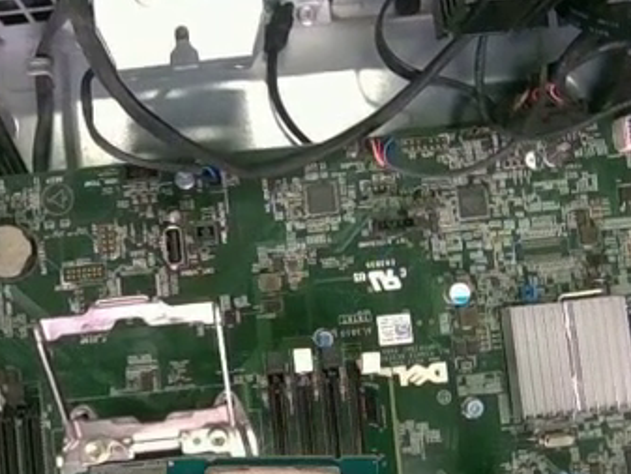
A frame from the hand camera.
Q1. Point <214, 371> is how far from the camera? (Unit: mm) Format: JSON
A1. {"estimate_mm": 281}

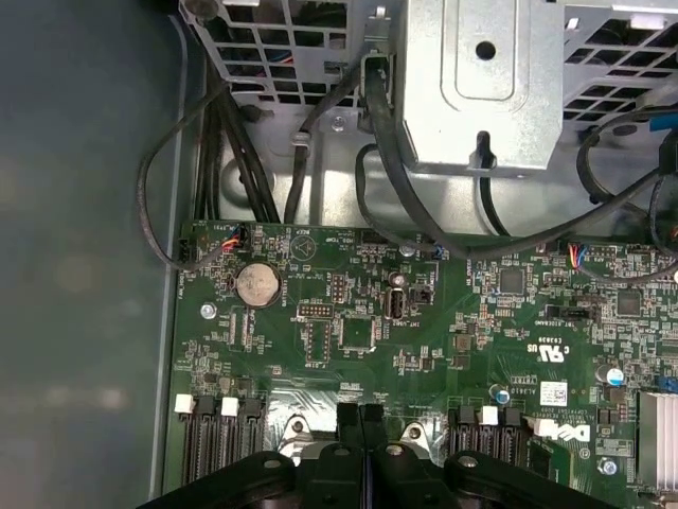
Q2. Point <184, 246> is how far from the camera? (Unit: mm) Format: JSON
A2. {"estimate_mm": 198}

